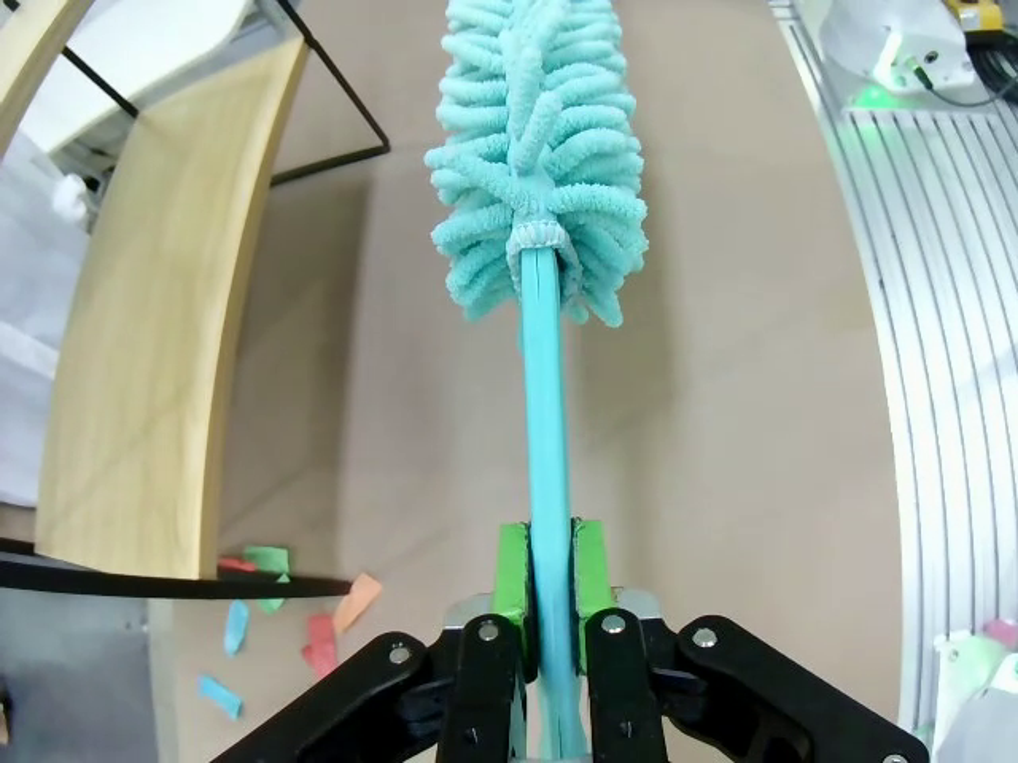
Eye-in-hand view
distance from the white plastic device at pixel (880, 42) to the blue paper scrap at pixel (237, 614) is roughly 90.2 cm
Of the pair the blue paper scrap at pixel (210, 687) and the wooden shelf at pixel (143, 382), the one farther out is the blue paper scrap.
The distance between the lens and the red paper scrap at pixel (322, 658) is 39.5 cm.
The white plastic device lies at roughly 49.6 cm from the camera.
